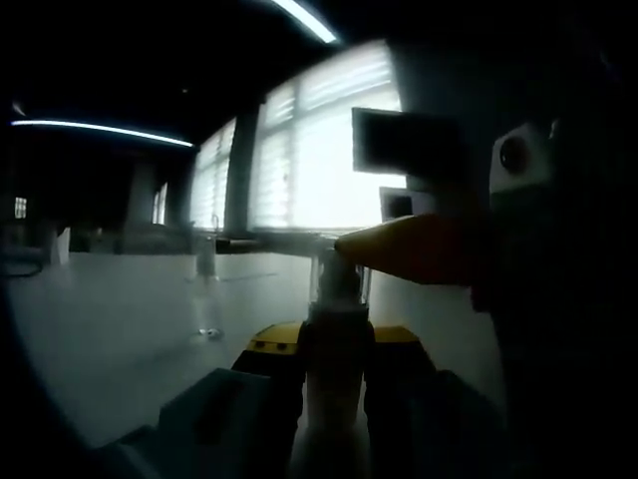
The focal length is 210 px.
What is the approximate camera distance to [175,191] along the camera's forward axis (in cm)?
409.6

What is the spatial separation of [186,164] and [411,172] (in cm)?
471.4

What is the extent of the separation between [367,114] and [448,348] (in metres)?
1.086

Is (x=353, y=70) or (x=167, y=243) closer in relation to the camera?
(x=167, y=243)

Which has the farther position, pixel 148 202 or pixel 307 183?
pixel 148 202

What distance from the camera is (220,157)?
2916 mm

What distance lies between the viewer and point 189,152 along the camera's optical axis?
3669 millimetres

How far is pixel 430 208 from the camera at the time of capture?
1.020m

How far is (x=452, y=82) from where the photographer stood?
3.227ft

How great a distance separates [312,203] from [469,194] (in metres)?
1.213

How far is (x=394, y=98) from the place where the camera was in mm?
1358

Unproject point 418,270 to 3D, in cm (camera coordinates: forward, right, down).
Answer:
(7.2, 3.3, 1.5)

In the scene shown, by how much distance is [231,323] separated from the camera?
0.817 ft

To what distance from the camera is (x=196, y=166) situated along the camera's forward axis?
11.772 feet

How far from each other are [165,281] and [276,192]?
1.732 meters

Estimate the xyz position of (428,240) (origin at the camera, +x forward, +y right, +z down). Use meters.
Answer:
(0.072, 0.037, 0.004)

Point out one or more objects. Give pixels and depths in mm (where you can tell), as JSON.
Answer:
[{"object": "pump bottle", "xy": [334, 384], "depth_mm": 83}, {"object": "bright windows", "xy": [309, 150]}, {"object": "clear cover", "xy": [337, 274]}]

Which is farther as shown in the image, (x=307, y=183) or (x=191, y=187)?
(x=191, y=187)
